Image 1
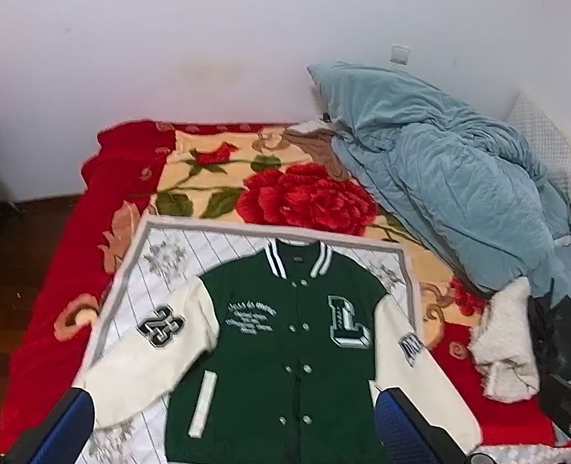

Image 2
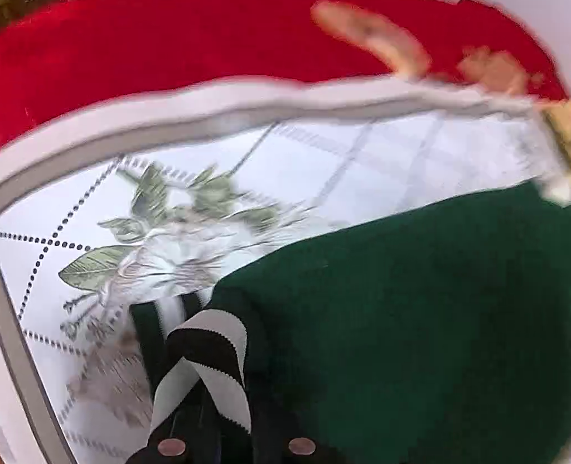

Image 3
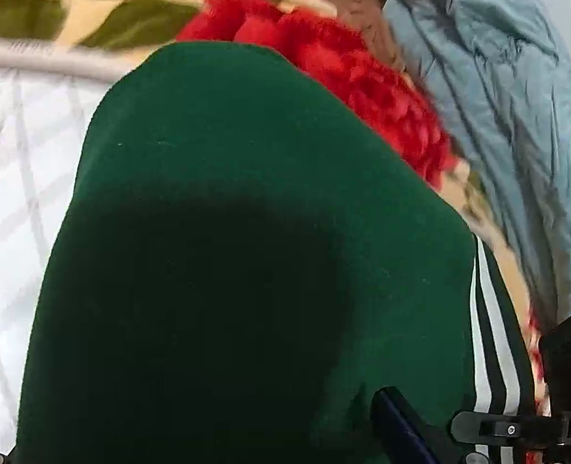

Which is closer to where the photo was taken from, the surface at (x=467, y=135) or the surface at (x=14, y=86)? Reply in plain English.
The closer one is the surface at (x=14, y=86).
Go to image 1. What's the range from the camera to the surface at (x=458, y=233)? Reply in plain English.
Looks like 1123 millimeters.
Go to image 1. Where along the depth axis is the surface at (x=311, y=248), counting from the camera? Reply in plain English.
About 1055 millimeters from the camera.
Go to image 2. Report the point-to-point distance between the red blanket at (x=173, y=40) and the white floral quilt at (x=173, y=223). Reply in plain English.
Close to 172 millimeters.
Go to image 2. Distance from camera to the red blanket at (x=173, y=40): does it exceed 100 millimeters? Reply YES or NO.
YES
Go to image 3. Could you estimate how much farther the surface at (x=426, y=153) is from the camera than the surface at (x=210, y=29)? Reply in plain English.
My estimate is 133 millimeters.
